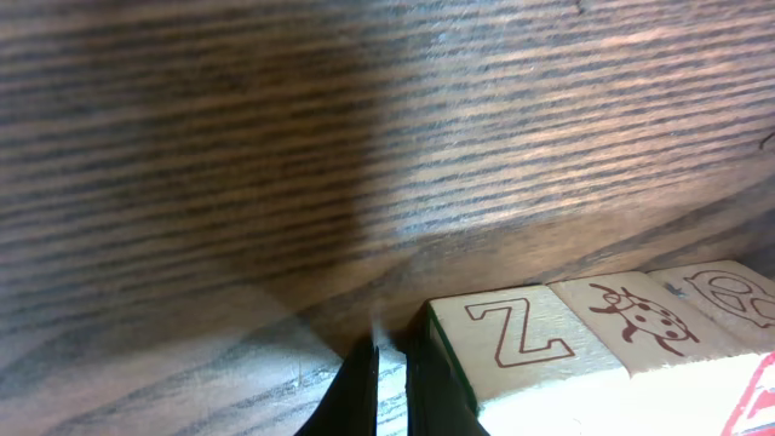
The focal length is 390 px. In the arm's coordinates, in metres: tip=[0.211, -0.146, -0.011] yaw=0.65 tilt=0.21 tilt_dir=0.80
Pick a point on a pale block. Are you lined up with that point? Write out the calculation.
Pale block: at (545, 377)
Going straight down, the gripper lands at: (383, 351)
Offset right in the picture ≈ 0.025 m
Offset up in the picture ≈ 0.015 m (measured parallel to the ground, though from here the point appears below the landing spot)
Picture right, in the arm's axes = (cos(yaw), sin(yaw)) = (cos(0.65), sin(0.65)) = (0.796, 0.605)
Picture up, in the arm's axes = (-sin(yaw), cos(yaw)) = (-0.605, 0.796)
Move = offset right × picture right + offset up × picture up = 0.025 × (0.796, 0.605) + 0.015 × (-0.605, 0.796) = (0.011, 0.027) m
New position = tip + move = (0.211, -0.146) + (0.011, 0.027) = (0.222, -0.119) m
Distance to move = √(0.011² + 0.027²) = 0.029 m
Lined up (within 0.02 m)? 0.029 ≥ 0.02, so no
